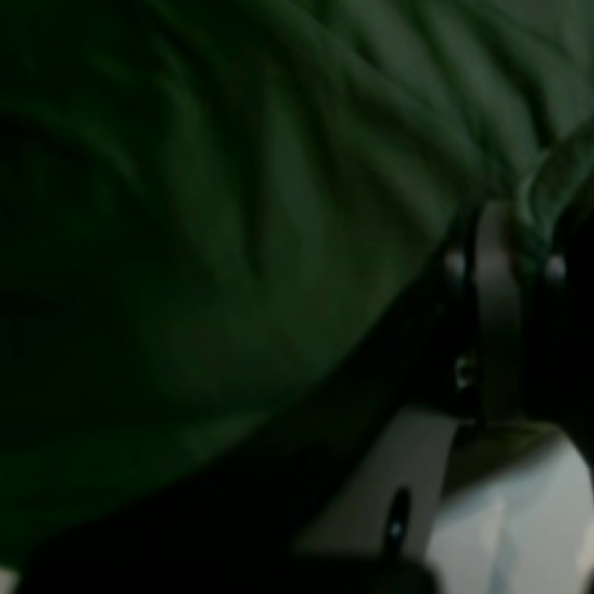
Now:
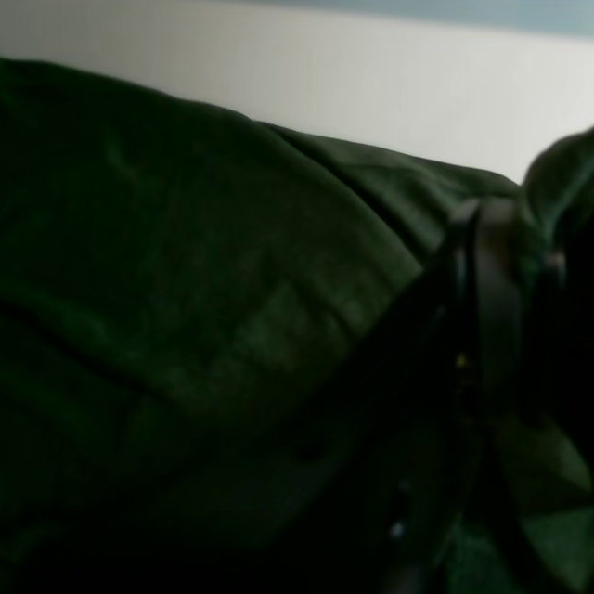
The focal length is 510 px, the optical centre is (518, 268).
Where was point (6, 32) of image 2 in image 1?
out of view
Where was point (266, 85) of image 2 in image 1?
out of view
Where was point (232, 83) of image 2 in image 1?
out of view
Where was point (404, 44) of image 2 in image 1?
out of view
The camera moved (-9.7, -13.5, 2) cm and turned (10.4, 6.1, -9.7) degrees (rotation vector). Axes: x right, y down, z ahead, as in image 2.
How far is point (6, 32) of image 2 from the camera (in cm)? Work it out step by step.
Match in image 1: out of view, so can't triangulate
Depth by eye ≈ 33.6 cm
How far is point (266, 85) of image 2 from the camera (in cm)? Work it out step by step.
Match in image 1: out of view, so can't triangulate
Depth by eye ≈ 30.6 cm
